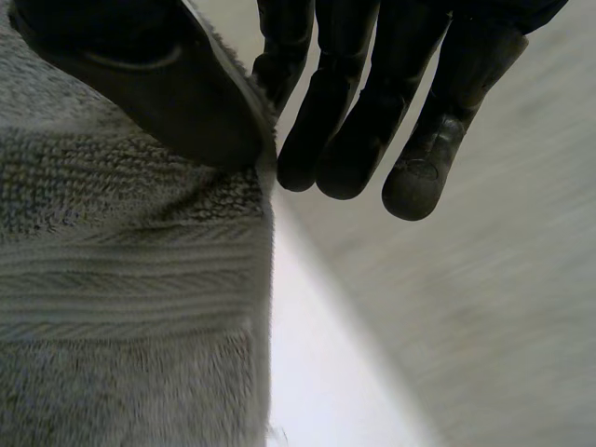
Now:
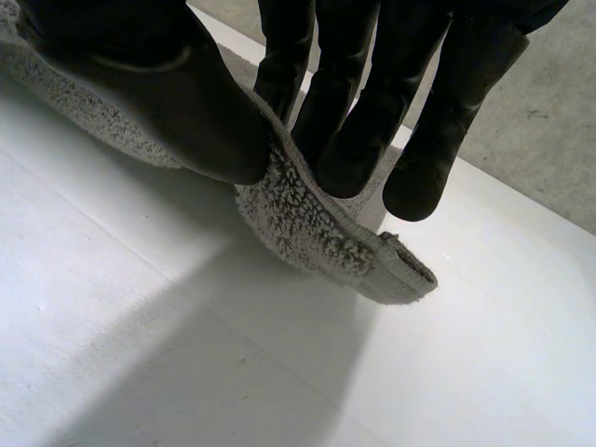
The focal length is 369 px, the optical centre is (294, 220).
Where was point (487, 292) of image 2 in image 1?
out of view
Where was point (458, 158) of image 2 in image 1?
[371, 345]
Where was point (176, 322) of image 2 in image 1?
out of view
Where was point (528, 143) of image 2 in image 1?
[434, 363]
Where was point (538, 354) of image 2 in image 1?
out of view
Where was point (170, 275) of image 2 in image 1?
out of view
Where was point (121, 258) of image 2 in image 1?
out of view
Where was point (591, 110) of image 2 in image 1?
[494, 364]
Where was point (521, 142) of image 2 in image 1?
[430, 359]
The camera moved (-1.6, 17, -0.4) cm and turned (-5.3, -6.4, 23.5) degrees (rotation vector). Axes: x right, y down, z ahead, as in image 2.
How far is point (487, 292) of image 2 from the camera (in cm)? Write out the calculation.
Same point in image 1: out of view, so can't triangulate
Depth ≈ 27.8 cm
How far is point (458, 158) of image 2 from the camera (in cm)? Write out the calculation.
Same point in image 1: (371, 345)
Lens distortion: small
Corrected for the turn = (371, 345) rotated by (5.3, 6.4, -23.5) degrees = (450, 263)
Parallax in y = 263 − 158 = 105 px
Pixels from centre = 263 − 220 = 43 px
Depth = (focal length × move down − pixels from centre × move ahead) / parallax = (369 × 17 − 43 × (-0.4)) / 105 = (6273 − (-17.2)) / 105 = 6290.2 / 105 = 59.9 cm
